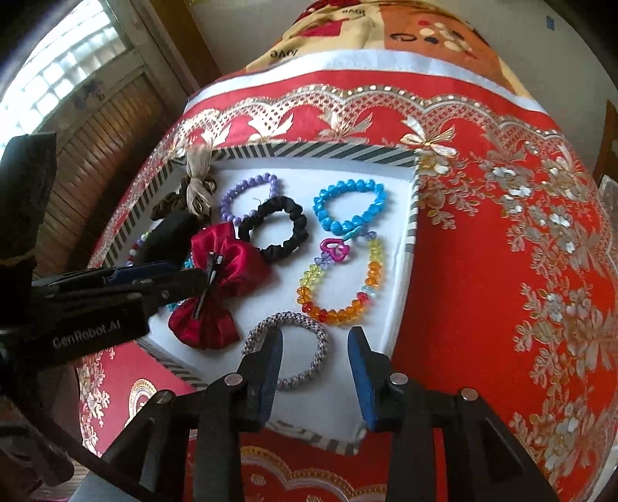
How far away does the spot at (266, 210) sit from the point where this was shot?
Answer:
Looks like 20.7 centimetres.
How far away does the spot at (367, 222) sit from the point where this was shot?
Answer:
Looks like 18.9 centimetres.
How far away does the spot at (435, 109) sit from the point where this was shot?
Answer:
Looks like 22.2 centimetres.
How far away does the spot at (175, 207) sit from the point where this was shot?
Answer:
Looks like 24.1 centimetres.
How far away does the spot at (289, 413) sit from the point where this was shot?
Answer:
Looks like 14.1 centimetres.
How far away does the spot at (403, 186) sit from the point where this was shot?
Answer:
Looks like 19.8 centimetres.
